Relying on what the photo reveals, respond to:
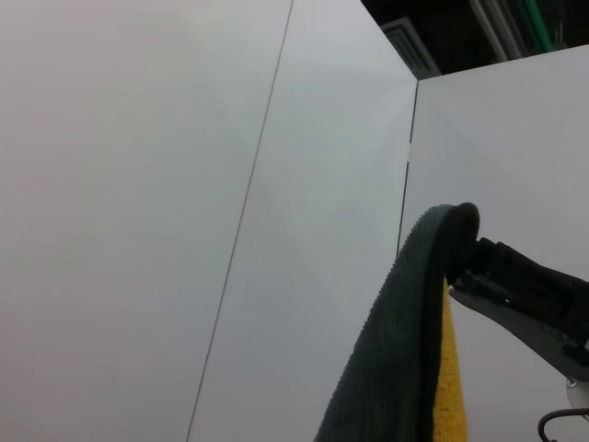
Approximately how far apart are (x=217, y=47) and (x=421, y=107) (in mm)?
617

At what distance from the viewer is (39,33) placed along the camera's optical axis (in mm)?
500

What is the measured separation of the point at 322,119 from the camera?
889mm

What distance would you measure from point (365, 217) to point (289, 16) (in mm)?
349

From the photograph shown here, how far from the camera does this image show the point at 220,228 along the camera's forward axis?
0.654m

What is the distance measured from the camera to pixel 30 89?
1.591 ft

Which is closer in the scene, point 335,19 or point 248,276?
point 248,276

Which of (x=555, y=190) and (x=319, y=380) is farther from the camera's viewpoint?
(x=555, y=190)

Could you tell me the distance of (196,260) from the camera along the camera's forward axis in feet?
2.019

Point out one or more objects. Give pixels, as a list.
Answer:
- towel (395, 368)

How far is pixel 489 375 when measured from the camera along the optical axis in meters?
0.864

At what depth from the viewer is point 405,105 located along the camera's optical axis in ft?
3.814

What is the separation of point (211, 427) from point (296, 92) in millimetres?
486

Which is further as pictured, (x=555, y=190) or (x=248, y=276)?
(x=555, y=190)

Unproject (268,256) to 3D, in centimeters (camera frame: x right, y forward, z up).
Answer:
(-2.6, 72.3, -4.2)

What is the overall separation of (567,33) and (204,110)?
139.26 inches

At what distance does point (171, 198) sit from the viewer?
59.9cm

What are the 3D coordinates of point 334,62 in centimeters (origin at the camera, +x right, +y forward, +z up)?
(7.8, 94.7, 27.2)
